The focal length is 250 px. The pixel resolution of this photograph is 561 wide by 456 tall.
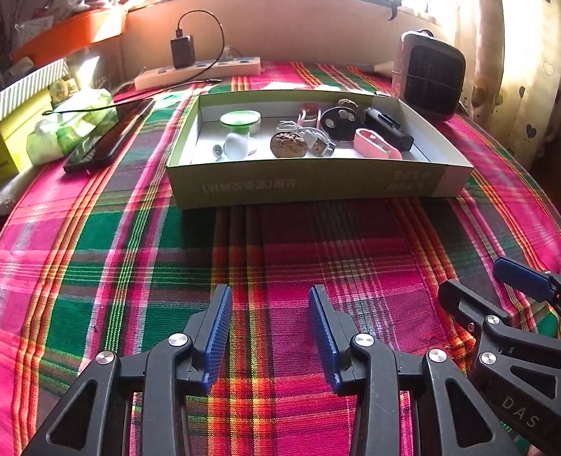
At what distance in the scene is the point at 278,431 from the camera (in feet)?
0.274

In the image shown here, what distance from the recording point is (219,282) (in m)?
0.134

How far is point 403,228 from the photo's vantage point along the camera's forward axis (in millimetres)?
166

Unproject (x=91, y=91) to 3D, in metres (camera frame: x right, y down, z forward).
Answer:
(-0.285, -0.209, 0.256)

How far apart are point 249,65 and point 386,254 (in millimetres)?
417

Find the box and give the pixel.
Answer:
(311, 186)

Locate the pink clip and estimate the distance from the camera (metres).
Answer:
[376, 146], 0.200 metres

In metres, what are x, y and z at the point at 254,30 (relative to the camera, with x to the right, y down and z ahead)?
(-0.056, -0.472, 0.459)

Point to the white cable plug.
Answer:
(317, 144)

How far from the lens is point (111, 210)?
0.546 feet

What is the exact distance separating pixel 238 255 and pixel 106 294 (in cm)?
8.7

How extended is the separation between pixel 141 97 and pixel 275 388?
46.4cm

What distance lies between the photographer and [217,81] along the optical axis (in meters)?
0.378

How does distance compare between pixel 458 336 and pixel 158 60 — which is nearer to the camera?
pixel 458 336

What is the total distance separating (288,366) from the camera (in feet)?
0.345

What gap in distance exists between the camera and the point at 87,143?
0.224m

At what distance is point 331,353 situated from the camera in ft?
0.240

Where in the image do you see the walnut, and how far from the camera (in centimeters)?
(289, 145), 18.7 centimeters

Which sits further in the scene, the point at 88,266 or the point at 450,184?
the point at 450,184

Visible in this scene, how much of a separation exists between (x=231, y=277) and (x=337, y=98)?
0.230 meters

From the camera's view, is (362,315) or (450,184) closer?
(362,315)
